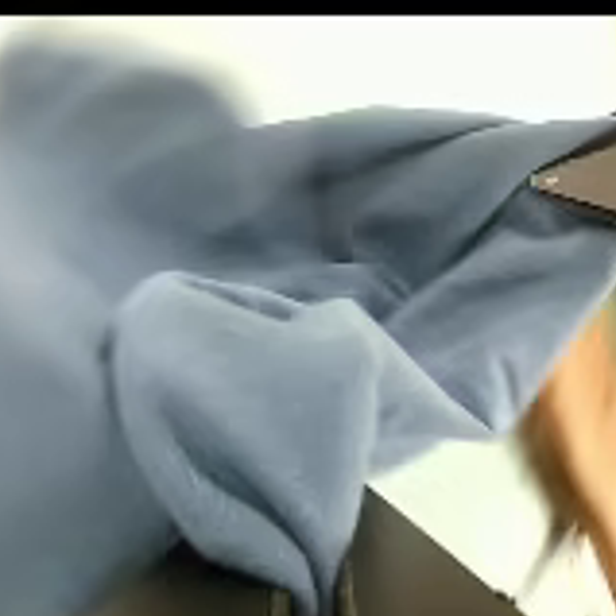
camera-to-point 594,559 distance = 82.1 cm
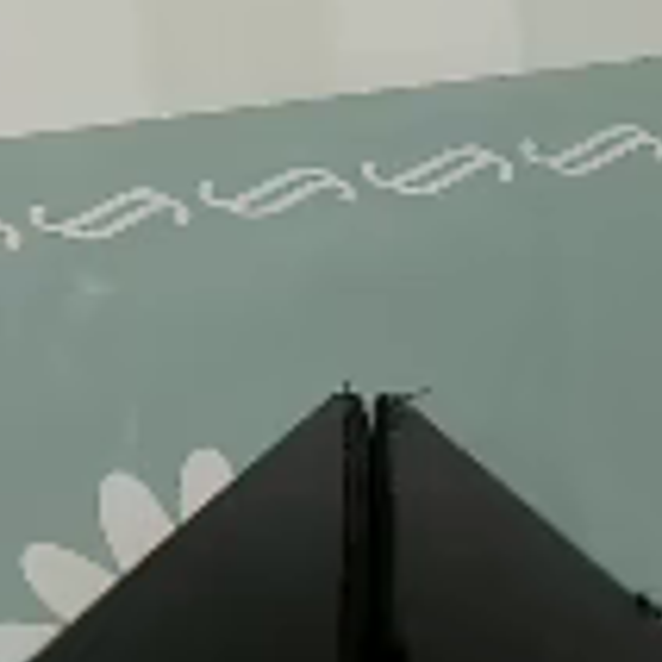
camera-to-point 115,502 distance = 32.3 cm
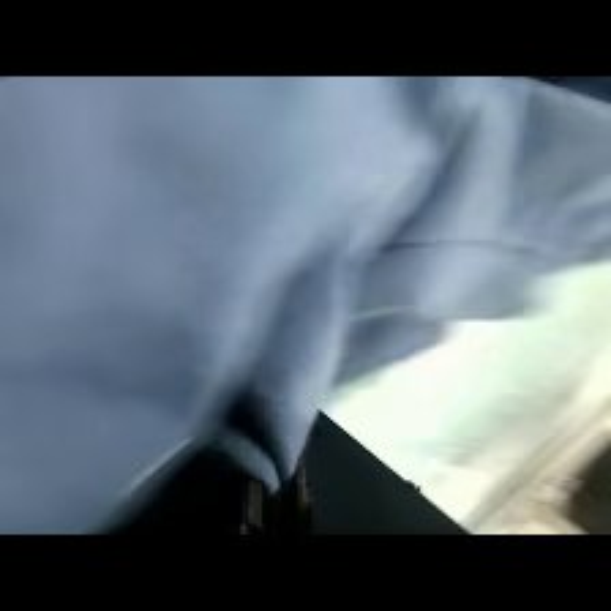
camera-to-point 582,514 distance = 50.6 cm
